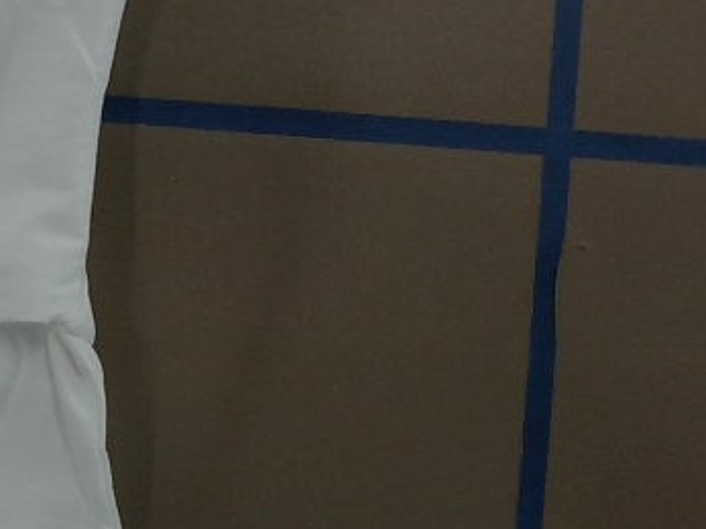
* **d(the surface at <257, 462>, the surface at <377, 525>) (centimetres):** 4.9
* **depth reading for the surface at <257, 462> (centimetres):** 33.8
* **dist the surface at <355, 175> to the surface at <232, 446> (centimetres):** 10.7
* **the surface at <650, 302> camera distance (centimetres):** 35.7
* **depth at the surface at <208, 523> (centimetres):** 33.6
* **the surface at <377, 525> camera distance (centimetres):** 34.4
